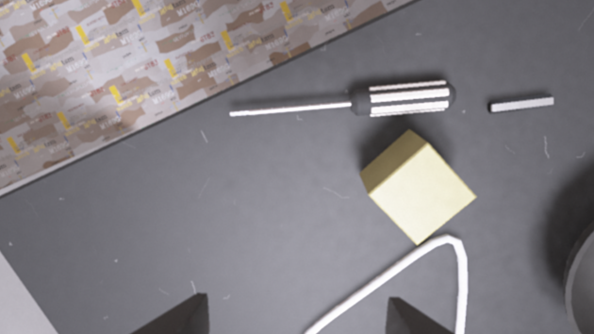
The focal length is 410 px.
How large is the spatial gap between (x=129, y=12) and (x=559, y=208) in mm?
1131

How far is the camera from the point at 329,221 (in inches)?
9.29

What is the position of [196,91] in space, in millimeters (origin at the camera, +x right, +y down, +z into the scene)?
(-281, -209, 1142)

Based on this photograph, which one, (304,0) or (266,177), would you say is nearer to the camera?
(266,177)

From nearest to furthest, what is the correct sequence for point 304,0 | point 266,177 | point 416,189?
1. point 416,189
2. point 266,177
3. point 304,0

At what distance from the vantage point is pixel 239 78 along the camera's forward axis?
113.0 cm

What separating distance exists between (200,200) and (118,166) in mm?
49

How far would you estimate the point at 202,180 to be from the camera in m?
0.23

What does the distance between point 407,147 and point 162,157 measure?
0.13 metres

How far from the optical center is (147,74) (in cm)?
113.1

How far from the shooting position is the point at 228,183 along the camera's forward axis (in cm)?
23.1

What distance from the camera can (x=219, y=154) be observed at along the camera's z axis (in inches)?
8.92

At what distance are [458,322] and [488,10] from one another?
17.7cm

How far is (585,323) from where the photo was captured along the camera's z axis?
0.23 meters

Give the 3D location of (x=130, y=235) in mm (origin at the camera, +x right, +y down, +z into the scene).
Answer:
(-98, 40, 241)

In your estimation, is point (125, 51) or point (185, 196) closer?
point (185, 196)

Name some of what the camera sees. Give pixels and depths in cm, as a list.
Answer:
- screwdriver (381, 100): 20.3 cm
- block (415, 186): 19.1 cm

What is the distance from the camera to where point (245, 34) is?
1098 mm
